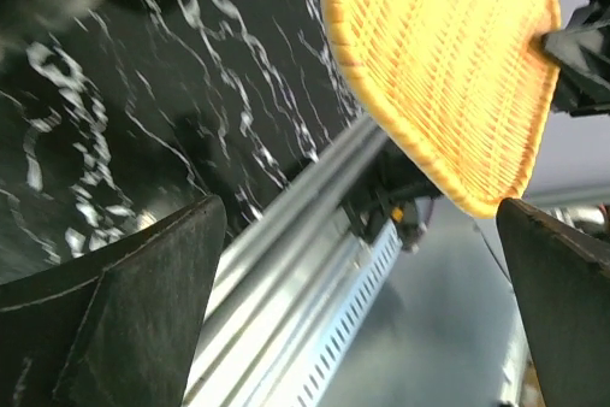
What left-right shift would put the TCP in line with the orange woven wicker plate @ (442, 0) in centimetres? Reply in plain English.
The sideways correction needed to align the end effector with the orange woven wicker plate @ (442, 0) is 4 cm to the right.

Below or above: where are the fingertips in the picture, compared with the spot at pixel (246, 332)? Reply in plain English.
In the picture, the fingertips are above the spot at pixel (246, 332).

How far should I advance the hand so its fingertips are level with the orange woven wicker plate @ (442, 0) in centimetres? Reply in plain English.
To be level with the orange woven wicker plate @ (442, 0), the gripper must still advance 15 cm.

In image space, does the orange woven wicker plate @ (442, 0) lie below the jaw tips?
No.

